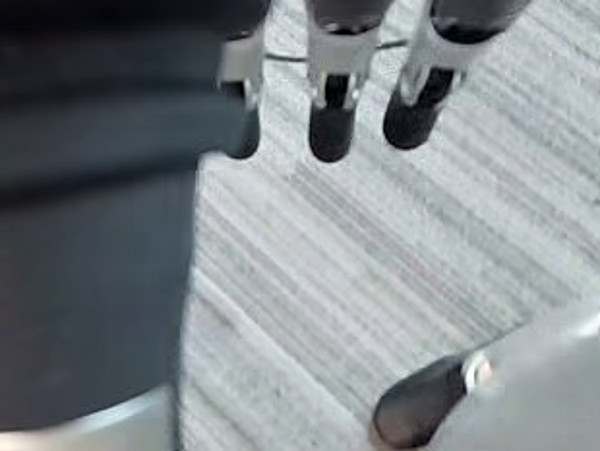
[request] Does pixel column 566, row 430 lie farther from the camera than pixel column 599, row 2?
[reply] No
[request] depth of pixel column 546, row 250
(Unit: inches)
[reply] 22.7 inches
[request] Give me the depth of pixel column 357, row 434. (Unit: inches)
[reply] 21.6 inches
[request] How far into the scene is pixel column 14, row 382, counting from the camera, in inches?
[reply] 2.3 inches
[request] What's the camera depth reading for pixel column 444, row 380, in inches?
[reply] 21.0 inches
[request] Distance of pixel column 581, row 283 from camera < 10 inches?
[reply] No
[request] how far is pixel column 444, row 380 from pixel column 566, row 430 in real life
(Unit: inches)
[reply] 14.3 inches
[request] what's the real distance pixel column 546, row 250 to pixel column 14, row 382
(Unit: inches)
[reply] 22.8 inches
